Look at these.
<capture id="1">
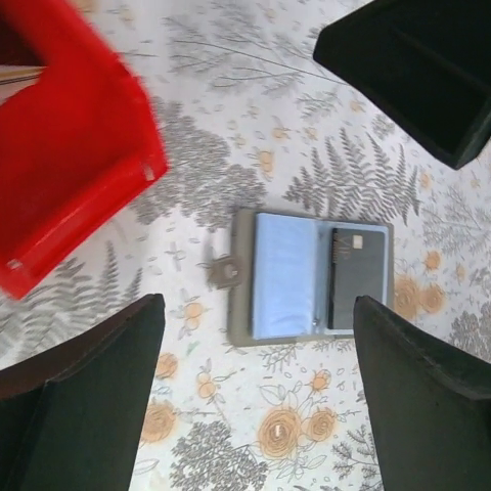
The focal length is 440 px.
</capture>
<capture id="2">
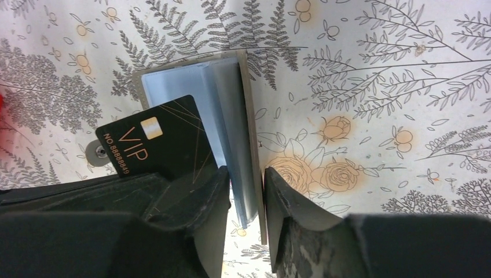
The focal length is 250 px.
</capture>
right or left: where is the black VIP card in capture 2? Left
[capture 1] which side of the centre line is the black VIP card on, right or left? Right
